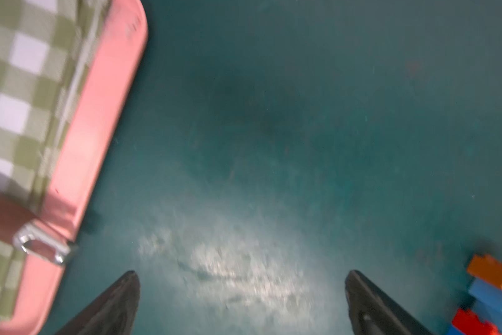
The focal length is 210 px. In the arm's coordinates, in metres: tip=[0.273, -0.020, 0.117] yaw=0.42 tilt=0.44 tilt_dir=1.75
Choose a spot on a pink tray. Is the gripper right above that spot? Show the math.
Pink tray: at (120, 49)
Where the gripper would land: (230, 220)
Offset right in the image ≈ -0.091 m
Offset up in the image ≈ 0.141 m
Image right, in the arm's axes = (cos(yaw), sin(yaw)) = (cos(0.42), sin(0.42)) = (0.913, 0.408)
Image up, in the arm's axes = (-sin(yaw), cos(yaw)) = (-0.408, 0.913)
Move = offset right × image right + offset up × image up = -0.091 × (0.913, 0.408) + 0.141 × (-0.408, 0.913) = (-0.141, 0.092) m
New position = tip + move = (0.273, -0.020) + (-0.141, 0.092) = (0.132, 0.072) m
Distance to move = √((-0.141)² + 0.092²) = 0.168 m
Lined up (within 0.02 m)? 0.168 ≥ 0.02, so no
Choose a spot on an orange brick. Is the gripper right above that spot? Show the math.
Orange brick: at (487, 266)
Where the gripper would land: (230, 220)
Offset right in the image ≈ 0.274 m
Offset up in the image ≈ -0.054 m
Image right, in the arm's axes = (cos(yaw), sin(yaw)) = (cos(0.42), sin(0.42)) = (0.913, 0.408)
Image up, in the arm's axes = (-sin(yaw), cos(yaw)) = (-0.408, 0.913)
Move = offset right × image right + offset up × image up = 0.274 × (0.913, 0.408) + (-0.054) × (-0.408, 0.913) = (0.272, 0.062) m
New position = tip + move = (0.273, -0.020) + (0.272, 0.062) = (0.545, 0.042) m
Distance to move = √(0.272² + 0.062²) = 0.279 m
Lined up (within 0.02 m)? 0.279 ≥ 0.02, so no
